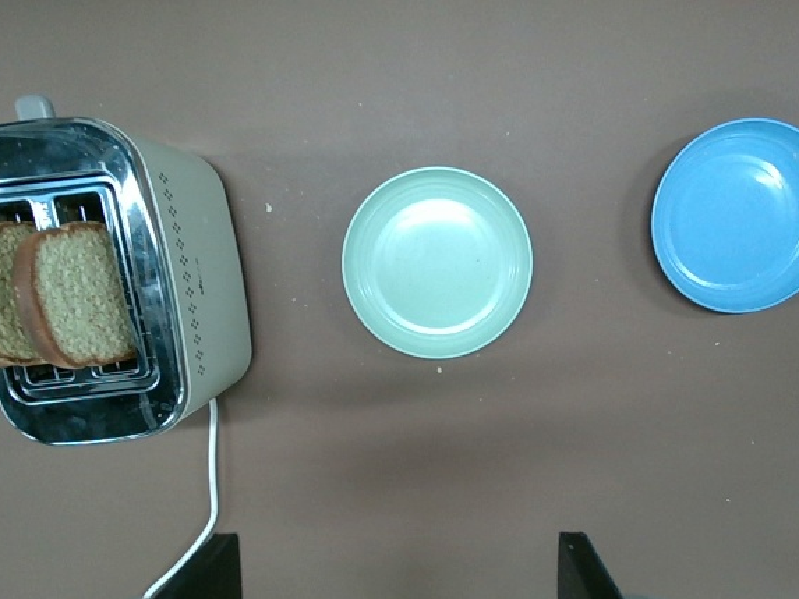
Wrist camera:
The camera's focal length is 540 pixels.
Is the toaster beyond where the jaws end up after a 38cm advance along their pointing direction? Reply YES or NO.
NO.
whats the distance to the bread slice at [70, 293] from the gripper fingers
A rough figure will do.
Around 35cm.
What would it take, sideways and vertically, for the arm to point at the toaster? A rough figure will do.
27cm to the left; 17cm up.
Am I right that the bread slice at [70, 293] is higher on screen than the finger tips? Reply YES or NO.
YES.
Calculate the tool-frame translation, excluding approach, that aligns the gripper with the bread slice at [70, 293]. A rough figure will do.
25cm to the left; 8cm up.
